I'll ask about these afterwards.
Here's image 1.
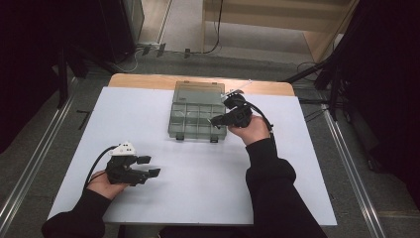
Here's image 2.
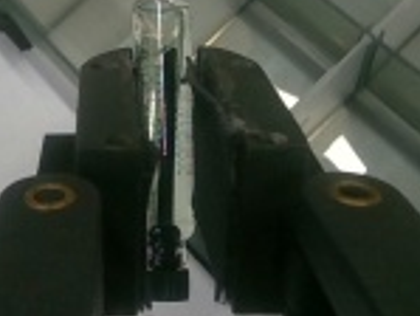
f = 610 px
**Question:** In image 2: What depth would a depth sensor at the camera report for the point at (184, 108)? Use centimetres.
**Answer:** 9.7

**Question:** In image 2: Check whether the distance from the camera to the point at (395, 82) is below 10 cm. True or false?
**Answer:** False

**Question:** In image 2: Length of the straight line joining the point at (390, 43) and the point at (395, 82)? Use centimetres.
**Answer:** 1.5

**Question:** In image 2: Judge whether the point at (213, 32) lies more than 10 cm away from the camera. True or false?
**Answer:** True

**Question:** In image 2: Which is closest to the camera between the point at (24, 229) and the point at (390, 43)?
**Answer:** point at (24, 229)

